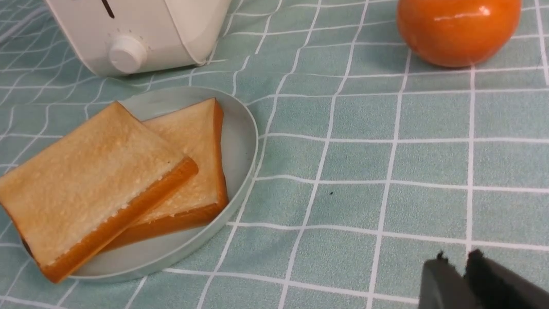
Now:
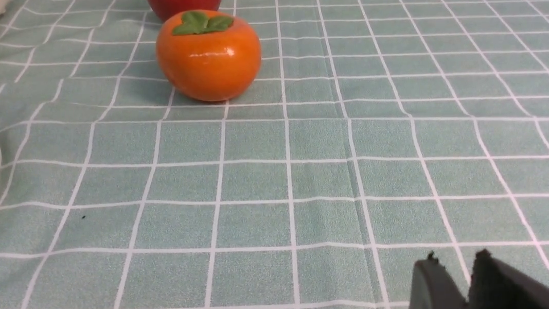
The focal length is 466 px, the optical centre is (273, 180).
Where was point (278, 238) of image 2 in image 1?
[547, 236]
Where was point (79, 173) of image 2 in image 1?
[323, 148]
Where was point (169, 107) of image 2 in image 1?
[405, 75]
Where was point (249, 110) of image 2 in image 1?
[501, 77]
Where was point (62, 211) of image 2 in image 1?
[311, 185]
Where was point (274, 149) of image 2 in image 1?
[536, 125]
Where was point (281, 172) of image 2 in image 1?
[547, 155]
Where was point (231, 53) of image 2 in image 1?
[487, 13]
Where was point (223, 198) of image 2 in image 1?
[476, 182]
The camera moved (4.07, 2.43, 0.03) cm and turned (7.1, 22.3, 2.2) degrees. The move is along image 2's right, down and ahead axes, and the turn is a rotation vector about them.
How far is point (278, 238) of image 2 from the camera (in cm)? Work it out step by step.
In image 1: (547, 236)
Lens distortion: small
Without the rotation = (547, 236) rotated by (-7.1, -22.3, -2.2) degrees = (345, 279)
Disparity in x = 345 - 278 = 67 px
Pixels from centre = 345 - 273 = 72 px
Depth = (focal length * move right - pixels from centre * move ahead) / disparity = (466 * 4.07 - 72 * 0.03) / 67 = (1896.62 - 2.16) / 67 = 1894.46 / 67 = 28.3 cm
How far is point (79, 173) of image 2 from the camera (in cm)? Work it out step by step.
In image 1: (323, 148)
Lens distortion: small
Without the rotation = (323, 148) rotated by (-7.1, -22.3, -2.2) degrees = (137, 208)
Disparity in x = 137 - 79 = 58 px
Pixels from centre = 137 - 273 = -136 px
Depth = (focal length * move right - pixels from centre * move ahead) / disparity = (466 * 4.07 - (-136) * 0.03) / 58 = (1896.62 - (-4.08)) / 58 = 1900.7 / 58 = 32.8 cm
